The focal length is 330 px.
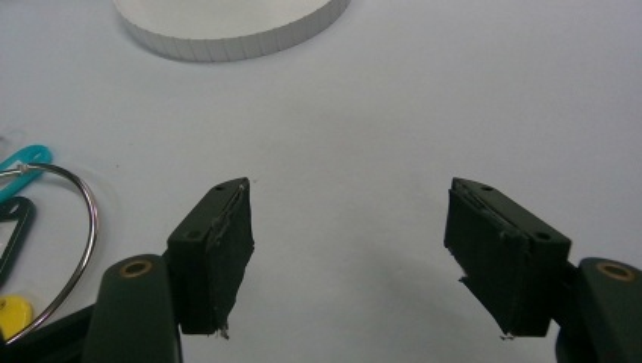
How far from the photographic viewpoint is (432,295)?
0.411ft

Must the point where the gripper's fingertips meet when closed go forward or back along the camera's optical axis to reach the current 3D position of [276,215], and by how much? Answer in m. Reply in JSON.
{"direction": "forward", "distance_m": 0.033}

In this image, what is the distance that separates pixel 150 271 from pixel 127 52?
19.3 centimetres

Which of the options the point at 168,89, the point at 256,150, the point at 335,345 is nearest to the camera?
the point at 335,345

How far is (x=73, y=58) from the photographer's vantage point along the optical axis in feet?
0.674

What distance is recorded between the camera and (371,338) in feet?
0.389

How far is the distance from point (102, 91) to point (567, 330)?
0.230 metres

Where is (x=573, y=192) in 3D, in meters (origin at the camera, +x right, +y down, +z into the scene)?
(0.113, 0.005, 0.145)

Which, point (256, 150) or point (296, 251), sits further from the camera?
point (256, 150)

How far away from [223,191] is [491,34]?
0.197m

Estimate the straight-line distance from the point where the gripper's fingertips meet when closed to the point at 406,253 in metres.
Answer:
0.040

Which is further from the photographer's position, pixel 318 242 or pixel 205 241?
pixel 318 242

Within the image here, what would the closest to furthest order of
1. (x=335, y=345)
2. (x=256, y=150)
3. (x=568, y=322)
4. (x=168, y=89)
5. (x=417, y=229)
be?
(x=568, y=322), (x=335, y=345), (x=417, y=229), (x=256, y=150), (x=168, y=89)

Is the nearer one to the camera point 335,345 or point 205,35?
point 335,345

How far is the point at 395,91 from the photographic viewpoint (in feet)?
0.588

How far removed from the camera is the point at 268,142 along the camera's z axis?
16.5 centimetres

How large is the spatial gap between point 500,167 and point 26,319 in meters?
0.206

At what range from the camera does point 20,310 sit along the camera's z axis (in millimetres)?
125

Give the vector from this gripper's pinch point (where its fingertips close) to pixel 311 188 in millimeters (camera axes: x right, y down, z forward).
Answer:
(-13, -5, 39)

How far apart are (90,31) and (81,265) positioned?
6.71 inches

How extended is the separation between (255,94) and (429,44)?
10.9 cm

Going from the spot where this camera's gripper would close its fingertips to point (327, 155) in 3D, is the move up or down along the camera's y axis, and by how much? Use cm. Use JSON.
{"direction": "up", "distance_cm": 2.1}

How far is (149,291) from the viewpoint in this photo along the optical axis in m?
0.060

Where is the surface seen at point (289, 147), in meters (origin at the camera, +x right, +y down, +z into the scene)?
(-0.015, -0.017, 0.163)

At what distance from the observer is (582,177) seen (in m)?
0.149

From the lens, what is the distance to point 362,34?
0.205 meters

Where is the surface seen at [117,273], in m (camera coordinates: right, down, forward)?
(-0.040, 0.018, 0.065)
